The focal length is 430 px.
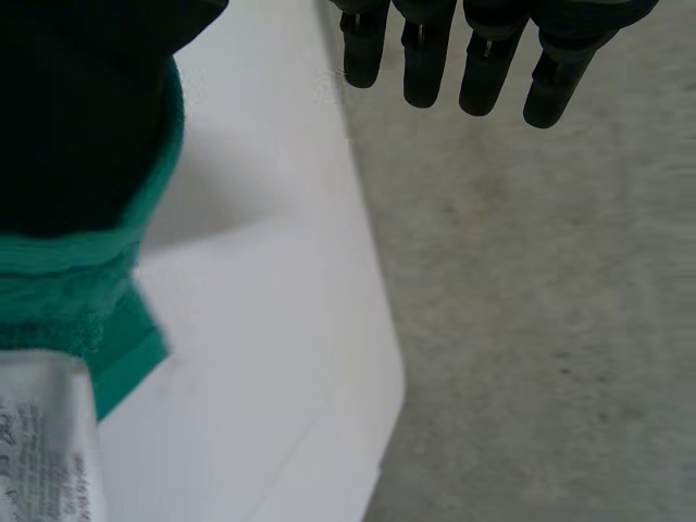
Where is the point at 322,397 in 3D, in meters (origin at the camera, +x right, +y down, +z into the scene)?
(-0.018, 0.119, 0.363)

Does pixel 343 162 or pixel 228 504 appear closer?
pixel 228 504

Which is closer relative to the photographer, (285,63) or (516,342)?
(285,63)

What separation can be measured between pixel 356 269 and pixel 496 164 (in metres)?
0.208

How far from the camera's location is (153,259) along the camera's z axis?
22.1 cm

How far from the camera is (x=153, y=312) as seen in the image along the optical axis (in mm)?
215

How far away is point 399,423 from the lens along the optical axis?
0.641 meters

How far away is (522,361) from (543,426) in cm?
9.7

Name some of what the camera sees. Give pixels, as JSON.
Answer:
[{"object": "white label", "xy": [45, 445]}]

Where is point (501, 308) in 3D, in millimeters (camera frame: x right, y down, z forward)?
(202, 65, 548)

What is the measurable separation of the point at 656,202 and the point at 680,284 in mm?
97

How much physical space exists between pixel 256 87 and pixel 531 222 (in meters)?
0.351

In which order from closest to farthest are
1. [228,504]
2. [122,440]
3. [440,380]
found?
1. [122,440]
2. [228,504]
3. [440,380]

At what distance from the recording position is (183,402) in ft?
0.728

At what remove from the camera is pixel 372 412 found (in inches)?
18.40

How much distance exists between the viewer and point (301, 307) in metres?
0.358

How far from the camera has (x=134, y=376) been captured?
0.623 ft

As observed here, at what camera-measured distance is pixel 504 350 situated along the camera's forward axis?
0.560 m
